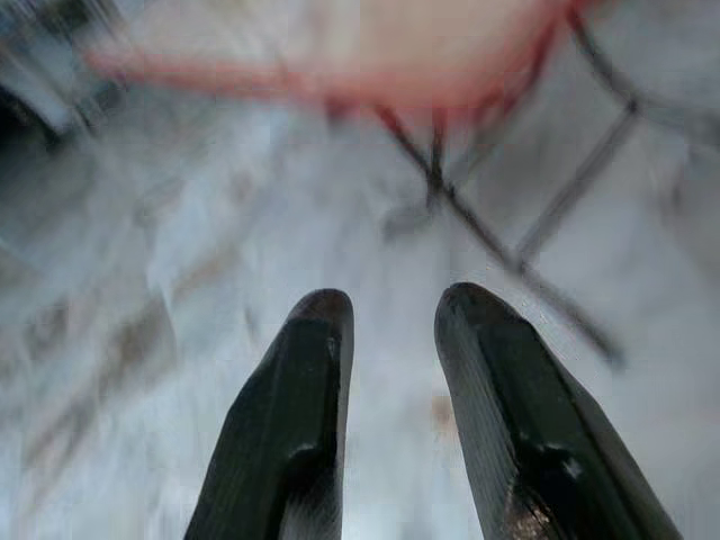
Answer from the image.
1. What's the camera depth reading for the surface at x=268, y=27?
0.361 m.
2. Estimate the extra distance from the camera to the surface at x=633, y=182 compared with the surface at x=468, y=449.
0.918 m.
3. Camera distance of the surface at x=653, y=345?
0.839 m.
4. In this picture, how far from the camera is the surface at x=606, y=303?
0.896 m.
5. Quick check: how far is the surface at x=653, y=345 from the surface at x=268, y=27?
0.841 m.
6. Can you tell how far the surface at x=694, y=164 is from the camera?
0.952 m.
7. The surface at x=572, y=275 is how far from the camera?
0.950 m.
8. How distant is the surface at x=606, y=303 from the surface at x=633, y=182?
0.300 m.
